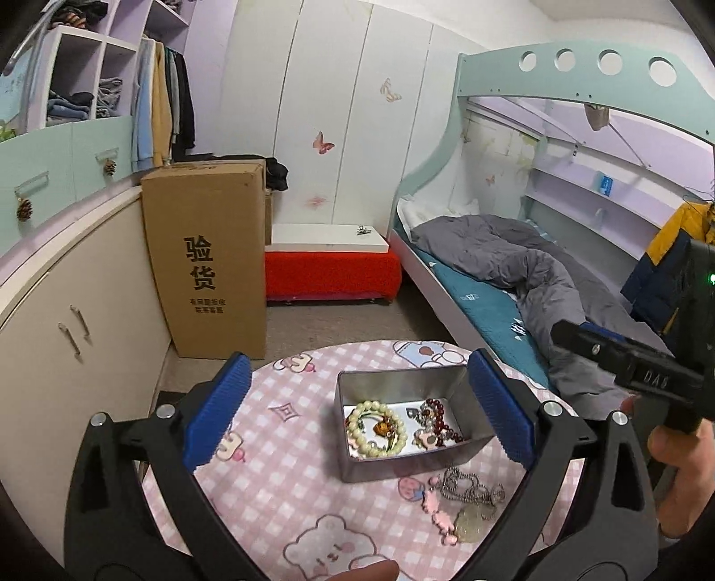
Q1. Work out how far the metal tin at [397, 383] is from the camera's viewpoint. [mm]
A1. About 272 millimeters

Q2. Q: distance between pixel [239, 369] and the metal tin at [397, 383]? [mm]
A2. About 209 millimeters

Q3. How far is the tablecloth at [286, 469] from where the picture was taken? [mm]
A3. About 209 millimeters

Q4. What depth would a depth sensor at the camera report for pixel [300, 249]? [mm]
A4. About 1394 millimeters

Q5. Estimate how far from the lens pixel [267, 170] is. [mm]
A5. About 1175 millimeters

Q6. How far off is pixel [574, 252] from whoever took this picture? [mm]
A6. About 1519 millimeters

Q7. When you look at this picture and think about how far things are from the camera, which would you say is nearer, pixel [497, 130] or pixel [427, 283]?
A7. Pixel [427, 283]

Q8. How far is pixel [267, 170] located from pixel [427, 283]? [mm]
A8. About 939 millimeters

